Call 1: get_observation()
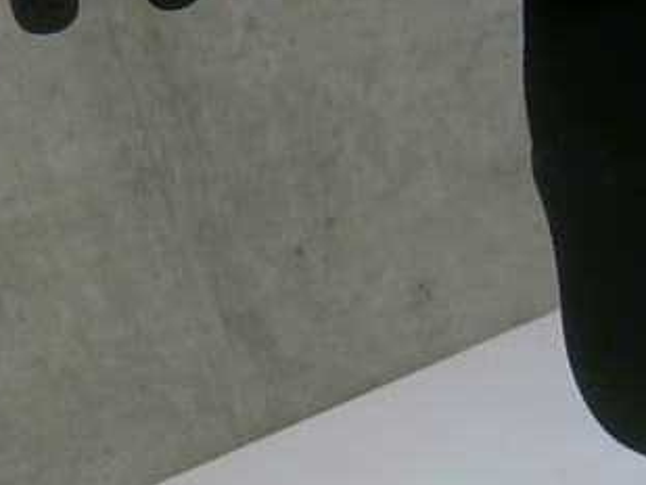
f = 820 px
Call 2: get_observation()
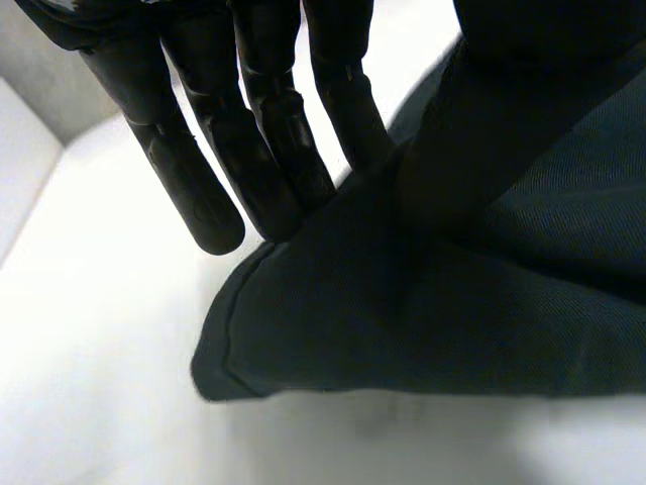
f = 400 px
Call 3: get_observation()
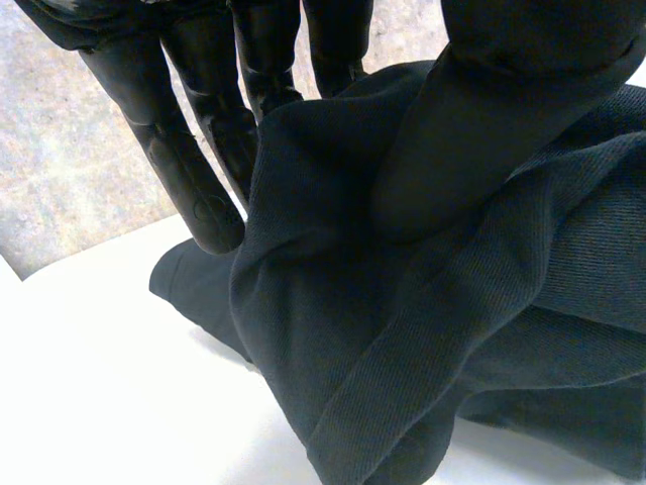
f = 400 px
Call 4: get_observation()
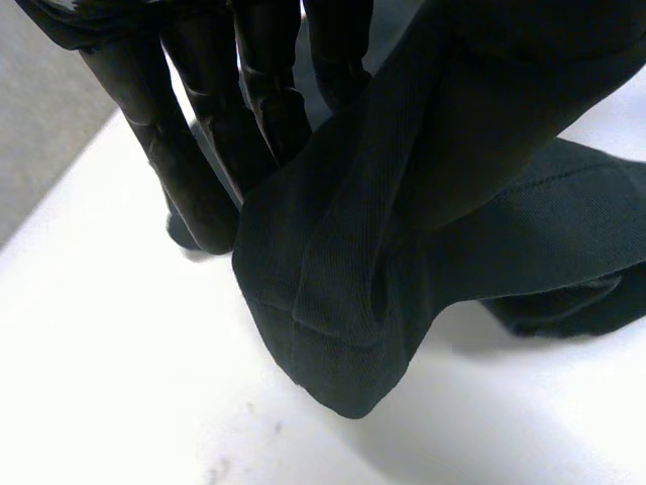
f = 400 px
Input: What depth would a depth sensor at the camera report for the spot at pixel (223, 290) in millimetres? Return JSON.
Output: {"estimate_mm": 308}
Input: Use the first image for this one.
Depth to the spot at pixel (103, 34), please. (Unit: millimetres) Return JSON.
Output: {"estimate_mm": 661}
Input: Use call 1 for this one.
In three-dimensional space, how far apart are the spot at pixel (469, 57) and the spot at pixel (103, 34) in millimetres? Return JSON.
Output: {"estimate_mm": 350}
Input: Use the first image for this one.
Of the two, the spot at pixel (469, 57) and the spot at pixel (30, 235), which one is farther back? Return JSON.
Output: {"estimate": "spot at pixel (469, 57)"}
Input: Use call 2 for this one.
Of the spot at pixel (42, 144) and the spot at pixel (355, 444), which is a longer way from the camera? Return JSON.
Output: {"estimate": "spot at pixel (42, 144)"}
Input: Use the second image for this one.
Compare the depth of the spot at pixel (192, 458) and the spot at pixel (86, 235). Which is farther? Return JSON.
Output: {"estimate": "spot at pixel (86, 235)"}
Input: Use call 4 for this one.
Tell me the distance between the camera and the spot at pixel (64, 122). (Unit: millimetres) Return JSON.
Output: {"estimate_mm": 614}
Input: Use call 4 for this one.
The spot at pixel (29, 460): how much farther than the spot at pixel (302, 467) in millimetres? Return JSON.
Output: {"estimate_mm": 111}
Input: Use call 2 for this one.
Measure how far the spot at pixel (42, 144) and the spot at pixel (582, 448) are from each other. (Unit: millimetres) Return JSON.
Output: {"estimate_mm": 639}
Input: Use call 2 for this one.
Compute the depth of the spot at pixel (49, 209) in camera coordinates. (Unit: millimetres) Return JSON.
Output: {"estimate_mm": 414}
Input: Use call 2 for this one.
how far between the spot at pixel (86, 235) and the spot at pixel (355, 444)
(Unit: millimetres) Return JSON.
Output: {"estimate_mm": 300}
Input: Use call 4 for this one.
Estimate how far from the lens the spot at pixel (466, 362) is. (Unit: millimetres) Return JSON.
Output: {"estimate_mm": 201}
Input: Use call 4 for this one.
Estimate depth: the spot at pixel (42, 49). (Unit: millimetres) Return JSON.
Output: {"estimate_mm": 572}
